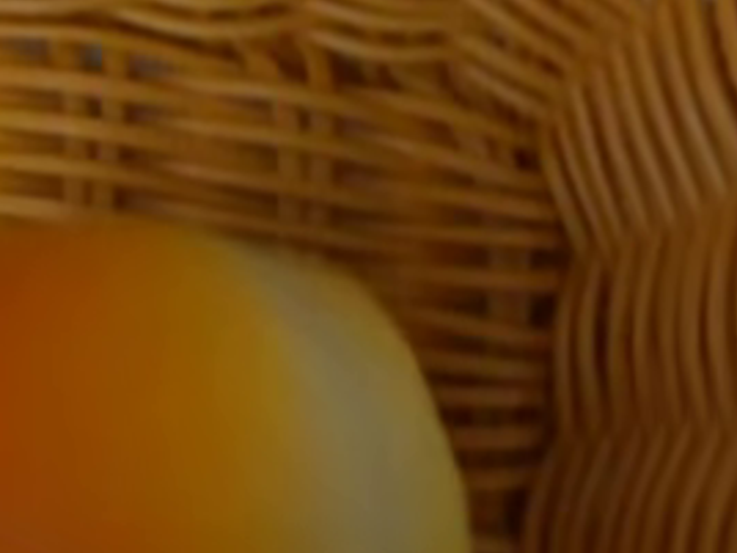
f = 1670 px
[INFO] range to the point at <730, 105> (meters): 0.18
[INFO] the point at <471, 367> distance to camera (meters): 0.21
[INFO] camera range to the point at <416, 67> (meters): 0.21
